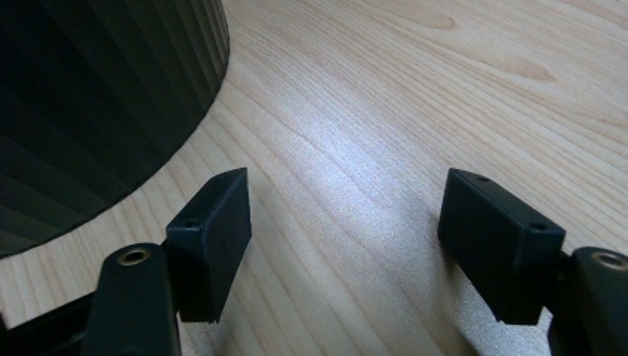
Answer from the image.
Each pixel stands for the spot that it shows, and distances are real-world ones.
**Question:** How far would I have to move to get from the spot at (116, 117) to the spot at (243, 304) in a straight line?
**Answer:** 0.071 meters

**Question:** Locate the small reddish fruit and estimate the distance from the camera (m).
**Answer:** Not in view

